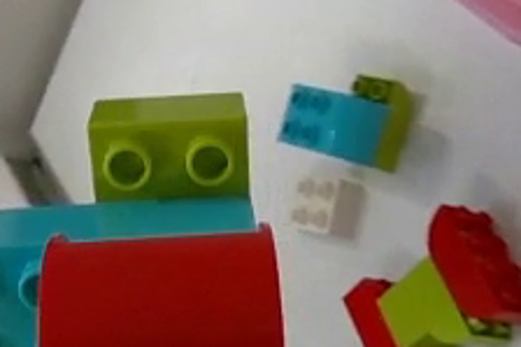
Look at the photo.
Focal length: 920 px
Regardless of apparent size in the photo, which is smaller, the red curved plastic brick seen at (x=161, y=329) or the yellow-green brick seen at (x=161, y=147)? the yellow-green brick
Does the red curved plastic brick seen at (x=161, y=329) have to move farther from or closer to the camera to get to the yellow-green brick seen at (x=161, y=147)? farther
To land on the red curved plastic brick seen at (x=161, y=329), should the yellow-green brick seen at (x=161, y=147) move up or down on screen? down
